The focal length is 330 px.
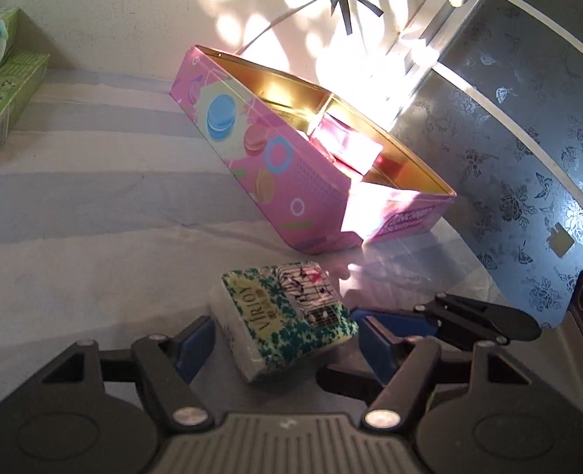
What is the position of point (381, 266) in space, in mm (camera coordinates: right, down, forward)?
(87, 28, 308)

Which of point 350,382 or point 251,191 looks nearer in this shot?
point 350,382

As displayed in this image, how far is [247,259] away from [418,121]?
0.652 m

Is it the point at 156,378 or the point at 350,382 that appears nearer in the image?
the point at 156,378

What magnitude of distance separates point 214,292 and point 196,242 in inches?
1.97

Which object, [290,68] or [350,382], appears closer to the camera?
[350,382]

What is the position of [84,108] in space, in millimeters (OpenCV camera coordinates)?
(-198, -126, 251)

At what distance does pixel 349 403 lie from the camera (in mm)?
172

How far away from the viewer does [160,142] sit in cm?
27.2

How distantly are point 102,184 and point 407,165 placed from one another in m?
0.435

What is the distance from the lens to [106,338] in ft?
0.417

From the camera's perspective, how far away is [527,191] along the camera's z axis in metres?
0.554

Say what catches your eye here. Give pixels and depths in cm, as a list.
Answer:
- striped cloth sheet (75,228): 15.9 cm
- floral plastic-wrapped tissue pack (290,315): 16.8 cm

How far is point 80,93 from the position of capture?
0.269m

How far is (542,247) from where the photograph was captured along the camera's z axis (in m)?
0.543

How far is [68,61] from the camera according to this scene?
30.2 cm

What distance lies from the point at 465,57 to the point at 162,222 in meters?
0.740

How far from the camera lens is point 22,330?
0.104m
